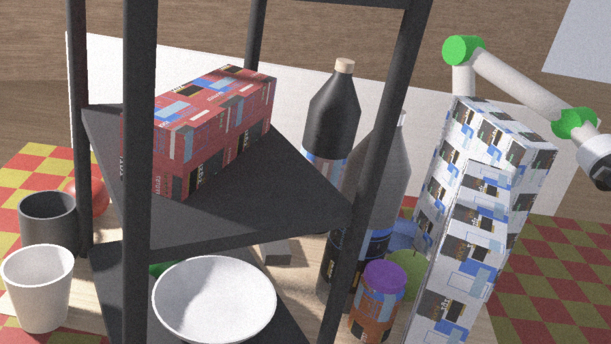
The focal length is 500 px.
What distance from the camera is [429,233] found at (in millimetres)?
871

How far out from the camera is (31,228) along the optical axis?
67.3 cm

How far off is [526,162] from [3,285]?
0.729m

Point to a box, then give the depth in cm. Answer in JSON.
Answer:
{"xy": [206, 127], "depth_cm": 48.5}

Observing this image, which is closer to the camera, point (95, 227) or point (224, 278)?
point (224, 278)

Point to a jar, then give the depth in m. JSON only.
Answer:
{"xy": [377, 301], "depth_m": 0.653}

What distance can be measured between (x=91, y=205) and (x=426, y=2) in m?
0.535

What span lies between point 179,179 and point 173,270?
25.4 cm

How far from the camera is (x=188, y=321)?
2.124 feet

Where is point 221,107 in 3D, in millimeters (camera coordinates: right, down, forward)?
(-88, -67, 518)

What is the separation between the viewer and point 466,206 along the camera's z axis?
0.498m

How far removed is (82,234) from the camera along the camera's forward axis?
72.1 cm

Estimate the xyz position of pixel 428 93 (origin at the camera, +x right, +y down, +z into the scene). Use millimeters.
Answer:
(305, -194, 1231)

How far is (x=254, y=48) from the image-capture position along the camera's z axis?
2.311ft

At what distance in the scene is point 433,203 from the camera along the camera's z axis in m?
0.862

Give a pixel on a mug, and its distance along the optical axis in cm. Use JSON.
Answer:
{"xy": [49, 227], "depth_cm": 67.6}

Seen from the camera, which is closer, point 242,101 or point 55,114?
point 242,101

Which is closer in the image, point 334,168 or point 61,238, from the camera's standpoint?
point 61,238

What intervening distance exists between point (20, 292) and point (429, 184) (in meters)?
0.635

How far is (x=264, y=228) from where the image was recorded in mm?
473
